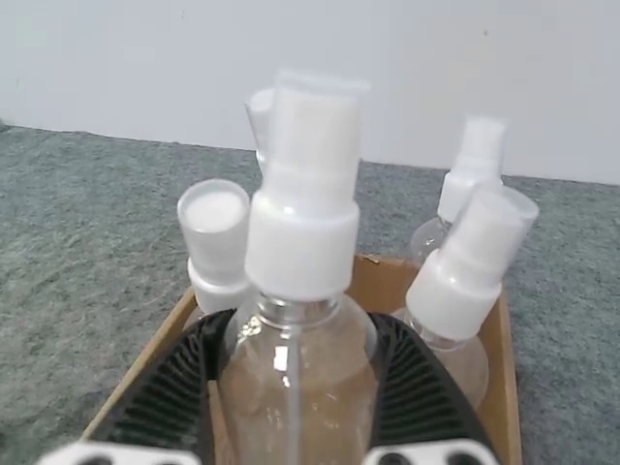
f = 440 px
Distance of pixel (184, 170) from the lens in mm? Number only.
446
Where along the depth axis is pixel (211, 338), counting from the camera in mm? Number only.
113
What distance separates pixel (108, 313) from the camera in mm? Number only.
279
Estimate the true distance between pixel (463, 413) and pixel (184, 170). (Unit: mm) Number only.
407
please estimate depth for pixel (138, 203)
(Unit: mm) Number only.
388
Tell me the distance from the camera to pixel (463, 413). (Unit: mm) Number only.
89
the depth at pixel (557, 121) in mm? Number only.
435
How far off is pixel (192, 338) from whoever took this picture in mm? Number only.
112
